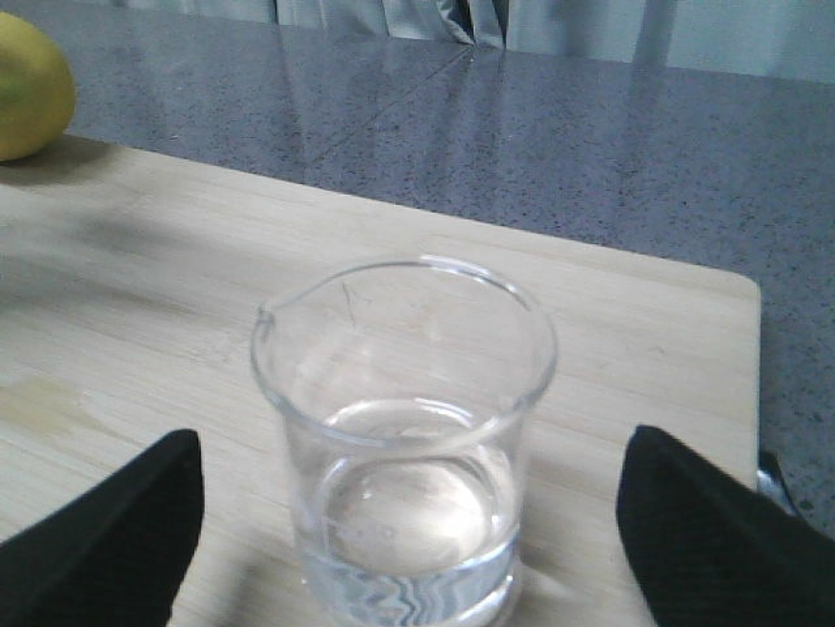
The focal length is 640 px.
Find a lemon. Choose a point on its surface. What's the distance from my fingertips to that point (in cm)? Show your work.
Where the fingertips would meet: at (426, 473), depth: about 11.7 cm
Lemon: at (35, 79), depth: about 27.5 cm
Ahead = object depth - fingertip depth = 27.5 - 11.7 = 15.8 cm
Right of the fingertips: about -16.6 cm
Down from the fingertips: about -12.6 cm
Distance = sqrt(ahead^2 + right^2 + down^2) = sqrt(15.8^2 + (-16.6)^2 + (-12.6)^2) = 26.2 cm
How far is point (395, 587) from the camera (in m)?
0.130
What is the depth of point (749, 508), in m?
0.086
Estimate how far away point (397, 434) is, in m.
0.164
